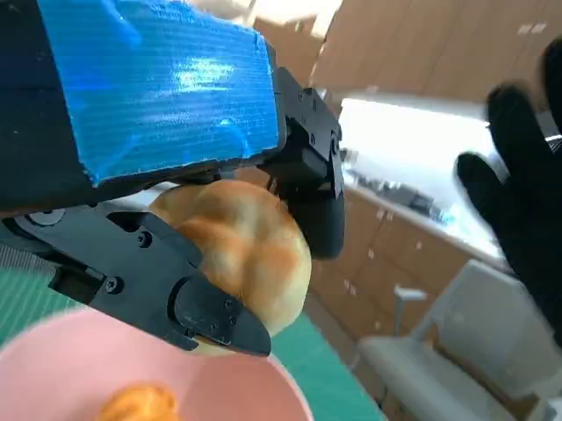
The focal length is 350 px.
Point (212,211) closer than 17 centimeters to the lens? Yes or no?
Yes
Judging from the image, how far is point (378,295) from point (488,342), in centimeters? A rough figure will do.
About 71 centimeters
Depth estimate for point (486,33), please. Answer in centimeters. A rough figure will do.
About 194 centimeters
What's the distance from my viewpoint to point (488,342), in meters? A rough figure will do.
About 1.31 meters
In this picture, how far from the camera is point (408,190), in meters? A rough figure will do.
About 2.26 meters
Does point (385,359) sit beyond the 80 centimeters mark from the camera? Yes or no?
Yes
